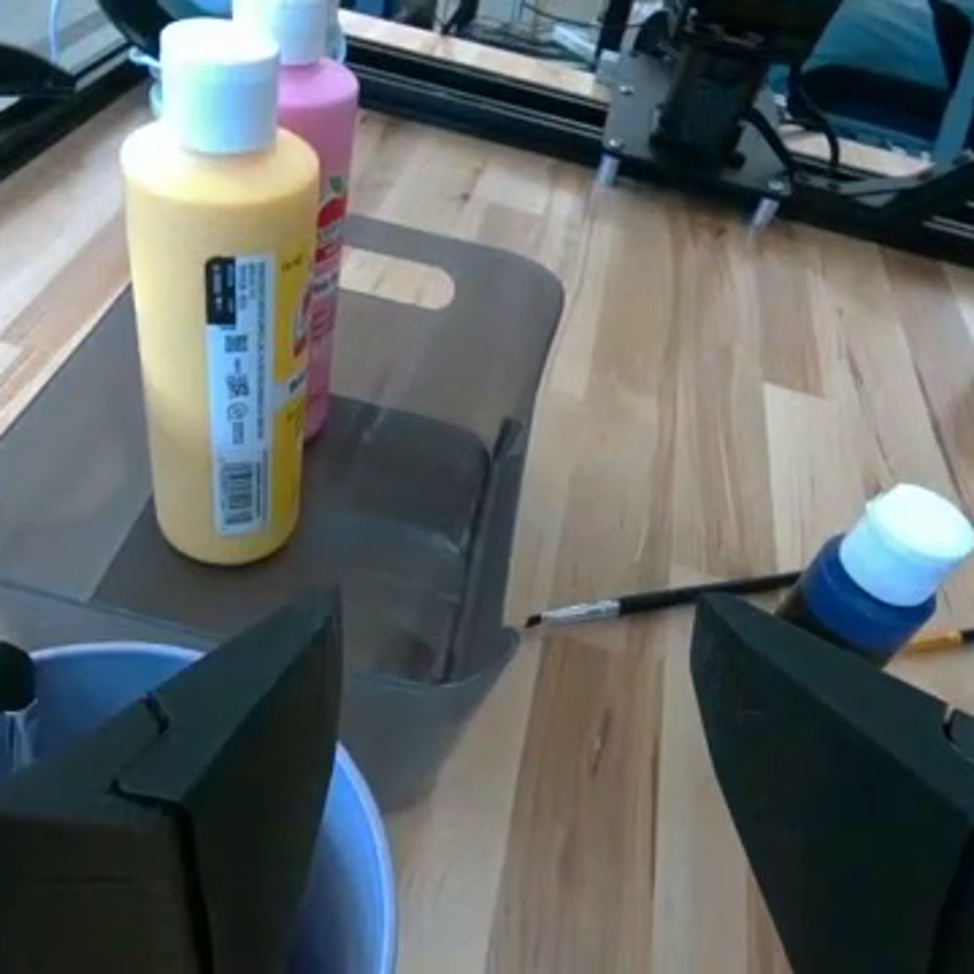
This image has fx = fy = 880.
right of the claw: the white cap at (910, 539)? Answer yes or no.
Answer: Yes.
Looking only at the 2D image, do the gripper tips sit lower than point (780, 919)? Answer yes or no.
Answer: No.
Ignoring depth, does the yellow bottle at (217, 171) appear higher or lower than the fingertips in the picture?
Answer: Higher.
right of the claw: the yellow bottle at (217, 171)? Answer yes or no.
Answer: No.
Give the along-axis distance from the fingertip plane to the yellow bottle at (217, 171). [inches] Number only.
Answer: 5.1
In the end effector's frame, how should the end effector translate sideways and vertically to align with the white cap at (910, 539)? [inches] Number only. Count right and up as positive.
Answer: 4.4, -1.3
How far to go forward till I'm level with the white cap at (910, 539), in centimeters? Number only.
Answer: 11.5
